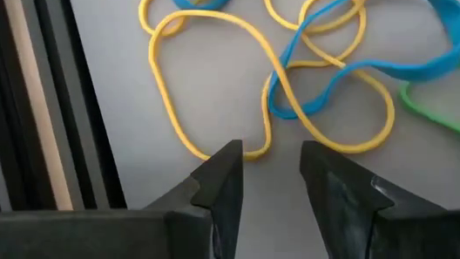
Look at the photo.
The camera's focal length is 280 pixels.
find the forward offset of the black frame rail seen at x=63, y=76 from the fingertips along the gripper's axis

1.6 cm

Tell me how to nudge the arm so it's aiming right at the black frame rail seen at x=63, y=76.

left 8.7 cm; up 2.7 cm

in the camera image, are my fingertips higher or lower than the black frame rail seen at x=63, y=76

lower

